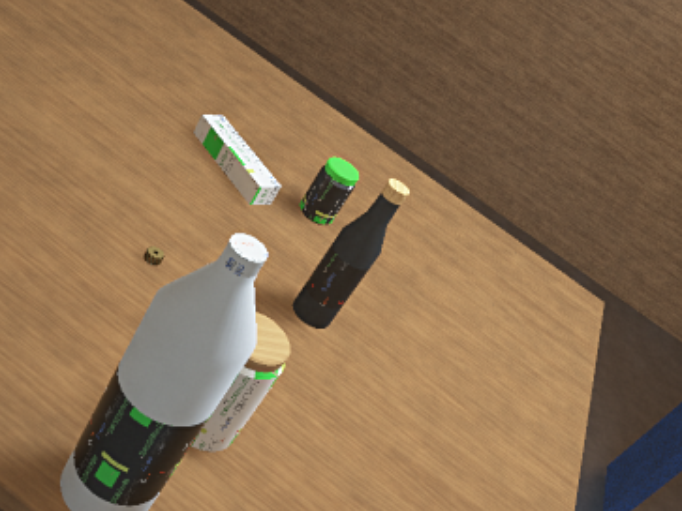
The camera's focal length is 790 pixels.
### I want to know how far the bottle at pixel 348,260 is from pixel 149,393. Give it in cm.
46.1 centimeters

### I want to know how far the bottle at pixel 348,260 is from the camera. Give it in cm.
101.8 centimeters

### Depth estimate for pixel 387,402, please. Give it in cm.
103.9 centimeters

### Depth check: is pixel 327,322 in front of the box at pixel 237,160 from the camera's point of view?
yes

### Find the distance between pixel 149,393 and the camera. Give it in cm.
59.6 centimeters

### Does pixel 342,449 fall at a range of less than 60 centimeters from the camera?
no

### distance from the box at pixel 237,160 to pixel 329,256 (cm)?
30.1 centimeters

